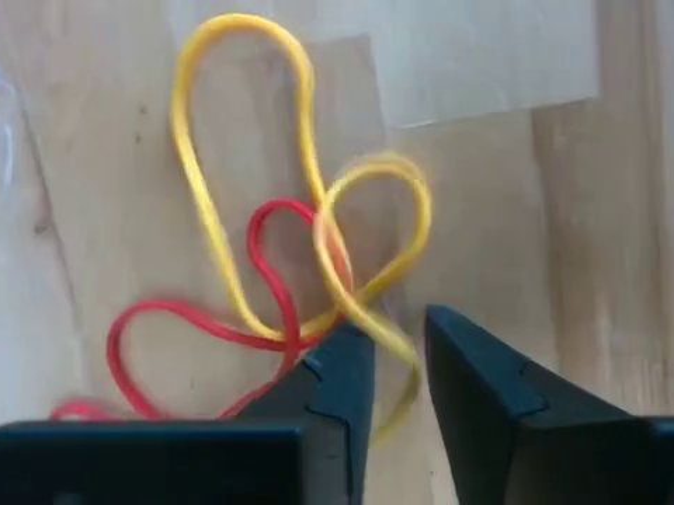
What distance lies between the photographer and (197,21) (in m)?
0.086

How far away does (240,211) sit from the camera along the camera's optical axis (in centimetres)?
9.5

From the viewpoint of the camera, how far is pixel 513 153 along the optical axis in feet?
0.262

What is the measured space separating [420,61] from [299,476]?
0.069 metres

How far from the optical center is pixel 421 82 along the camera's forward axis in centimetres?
8.0

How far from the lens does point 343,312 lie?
0.311 feet

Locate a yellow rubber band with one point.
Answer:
(222, 140)

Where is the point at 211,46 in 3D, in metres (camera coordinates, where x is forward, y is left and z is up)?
(0.087, 0.023, 0.038)

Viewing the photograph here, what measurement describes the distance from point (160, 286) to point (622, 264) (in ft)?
0.310

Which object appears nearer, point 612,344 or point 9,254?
point 612,344

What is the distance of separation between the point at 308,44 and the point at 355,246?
38 millimetres

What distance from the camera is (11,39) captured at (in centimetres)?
9.4

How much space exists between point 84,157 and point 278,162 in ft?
0.138

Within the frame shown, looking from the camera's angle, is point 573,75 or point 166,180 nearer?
point 573,75

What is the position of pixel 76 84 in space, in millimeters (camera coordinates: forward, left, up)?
(94, 52, 34)

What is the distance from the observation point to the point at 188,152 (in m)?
0.093

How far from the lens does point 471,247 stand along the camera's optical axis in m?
0.086
